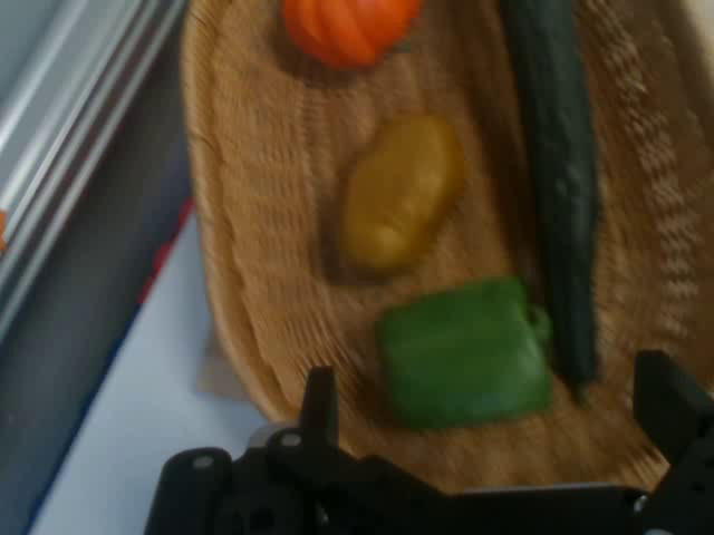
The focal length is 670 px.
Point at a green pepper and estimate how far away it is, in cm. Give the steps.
Pixel: (469, 351)
Edges: (383, 369), (548, 340)
Size in the image = √((548 - 383)² + (369 - 340)²) = 168 px
True size ≈ 8.0 cm
Distance from the camera = focal length · true size / size in the image = 670 · 8.0 / 168 = 31.9 cm
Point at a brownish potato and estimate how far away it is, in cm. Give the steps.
Pixel: (401, 195)
Edges: (358, 267), (442, 118)
Size in the image = √((442 - 358)² + (267 - 118)²) = 171 px
True size ≈ 8.8 cm
Distance from the camera = focal length · true size / size in the image = 670 · 8.8 / 171 = 34.5 cm
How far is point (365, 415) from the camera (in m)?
0.34
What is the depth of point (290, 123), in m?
0.39
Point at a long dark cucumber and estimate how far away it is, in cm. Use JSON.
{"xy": [558, 167], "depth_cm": 33.0}
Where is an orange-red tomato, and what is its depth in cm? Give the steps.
Pixel: (348, 27)
Edges: (288, 34), (406, 34)
Size in the image = 406 - 288 = 118 px
True size ≈ 6.6 cm
Distance from the camera = focal length · true size / size in the image = 670 · 6.6 / 118 = 37.5 cm
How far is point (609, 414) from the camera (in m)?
0.33
